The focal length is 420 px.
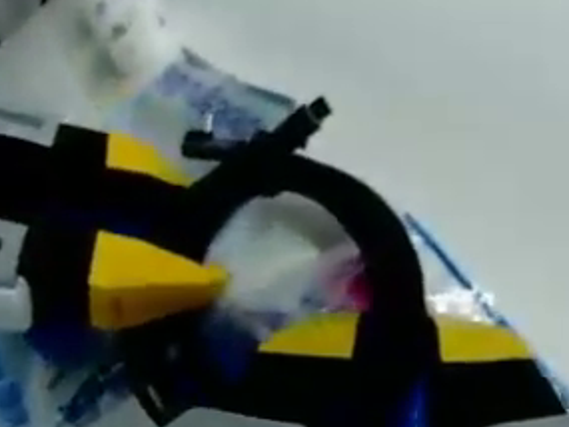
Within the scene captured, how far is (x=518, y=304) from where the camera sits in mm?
120

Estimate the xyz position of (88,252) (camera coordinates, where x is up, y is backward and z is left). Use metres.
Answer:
(-0.014, -0.120, 0.060)

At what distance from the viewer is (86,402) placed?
15.0 cm

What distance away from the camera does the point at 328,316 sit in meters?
0.106

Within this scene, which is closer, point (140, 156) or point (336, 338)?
point (336, 338)

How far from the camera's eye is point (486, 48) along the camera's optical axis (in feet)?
0.575

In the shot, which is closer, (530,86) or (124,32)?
(530,86)

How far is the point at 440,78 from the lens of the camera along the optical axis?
6.91 inches

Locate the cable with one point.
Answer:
(368, 222)

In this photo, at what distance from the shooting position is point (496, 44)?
0.573 feet

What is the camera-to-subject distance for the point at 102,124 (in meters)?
0.245

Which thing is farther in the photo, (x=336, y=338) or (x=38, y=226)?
(x=38, y=226)

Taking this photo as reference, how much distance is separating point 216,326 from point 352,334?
0.222ft

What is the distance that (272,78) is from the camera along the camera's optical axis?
0.212 m

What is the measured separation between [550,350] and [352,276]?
0.233ft

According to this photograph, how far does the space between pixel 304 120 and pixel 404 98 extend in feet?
0.218

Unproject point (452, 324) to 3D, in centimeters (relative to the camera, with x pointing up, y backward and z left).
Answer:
(-2.9, -9.6, -3.9)

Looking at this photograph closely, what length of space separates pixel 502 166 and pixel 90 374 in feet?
0.612
